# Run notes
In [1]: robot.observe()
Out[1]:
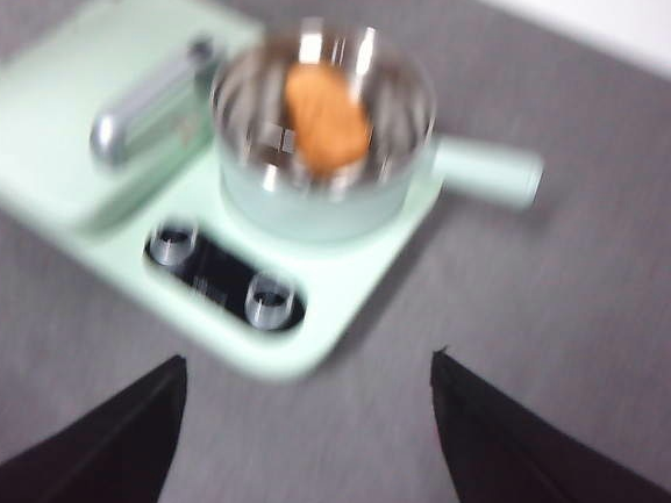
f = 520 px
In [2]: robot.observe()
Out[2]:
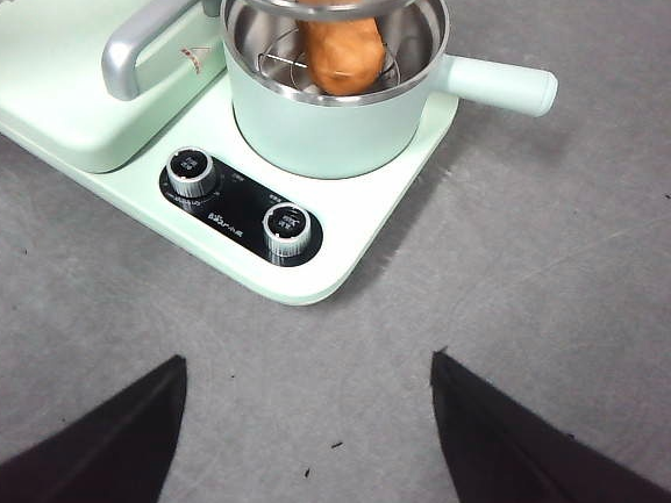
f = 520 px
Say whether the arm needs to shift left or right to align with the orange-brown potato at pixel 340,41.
Right.
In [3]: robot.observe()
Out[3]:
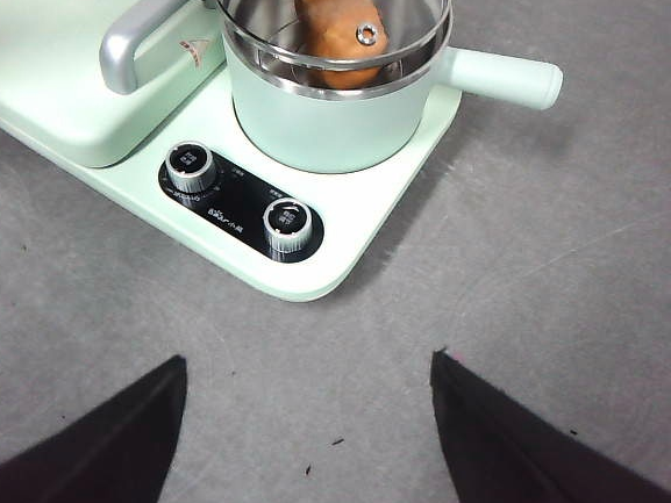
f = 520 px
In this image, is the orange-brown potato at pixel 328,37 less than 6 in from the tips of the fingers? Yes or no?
No.
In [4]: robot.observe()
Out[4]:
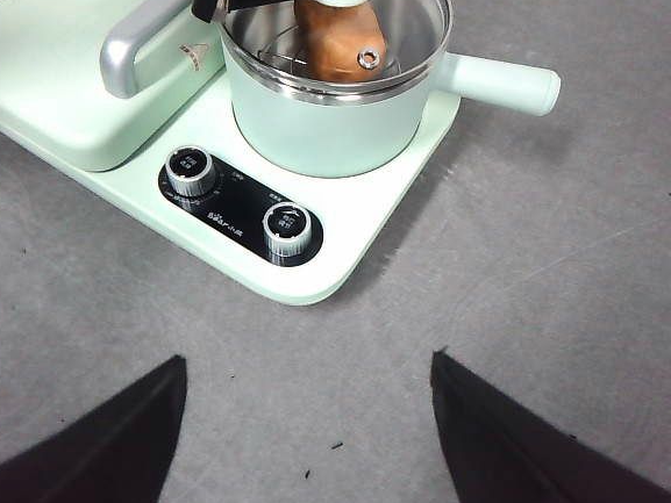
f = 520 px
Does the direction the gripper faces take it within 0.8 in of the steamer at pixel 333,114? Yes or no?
No.
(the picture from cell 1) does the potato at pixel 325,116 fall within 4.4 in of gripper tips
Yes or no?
No.
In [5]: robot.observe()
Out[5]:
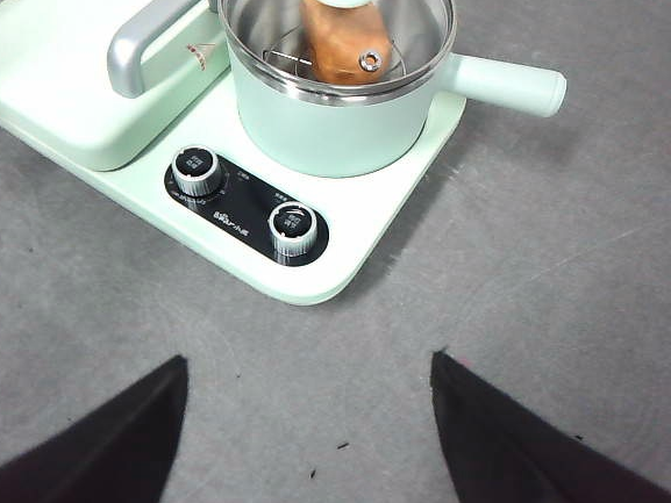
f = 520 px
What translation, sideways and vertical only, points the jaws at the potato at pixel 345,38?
Right 0.9 in; up 2.9 in.
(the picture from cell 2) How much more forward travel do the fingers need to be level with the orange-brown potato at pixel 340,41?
Approximately 10.9 in.
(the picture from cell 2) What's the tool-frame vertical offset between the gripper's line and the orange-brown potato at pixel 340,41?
Up 2.9 in.
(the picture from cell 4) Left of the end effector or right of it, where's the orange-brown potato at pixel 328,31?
Right.
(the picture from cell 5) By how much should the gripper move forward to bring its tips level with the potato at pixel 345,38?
Approximately 10.7 in.
